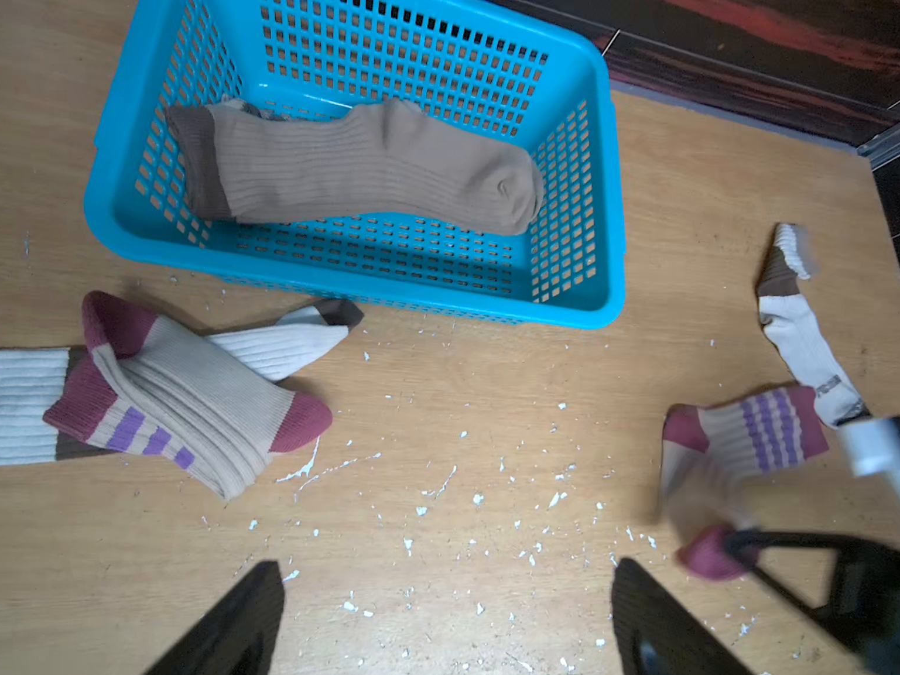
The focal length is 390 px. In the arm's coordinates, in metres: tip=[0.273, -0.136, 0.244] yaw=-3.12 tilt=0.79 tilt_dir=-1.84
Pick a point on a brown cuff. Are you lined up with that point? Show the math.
Brown cuff: at (204, 164)
Where the gripper would land, going straight down: (350, 504)
Offset right in the picture ≈ -0.119 m
Offset up in the picture ≈ 0.221 m
Picture right, in the arm's axes = (cos(yaw), sin(yaw)) = (cos(-3.12), sin(-3.12)) = (-1.000, -0.022)
Picture up, in the arm's axes = (-sin(yaw), cos(yaw)) = (0.022, -1.000)
Move = offset right * picture right + offset up * picture up = -0.119 * (-1.000, -0.022) + 0.221 * (0.022, -1.000) = (0.124, -0.218) m
Goal = tip + move = (0.273, -0.136) + (0.124, -0.218) = (0.397, -0.354) m
Distance to move = sqrt(0.124^2 + (-0.218)^2) = 0.251 m
Lined up (within 0.02 m)? 0.251 >= 0.02, so no
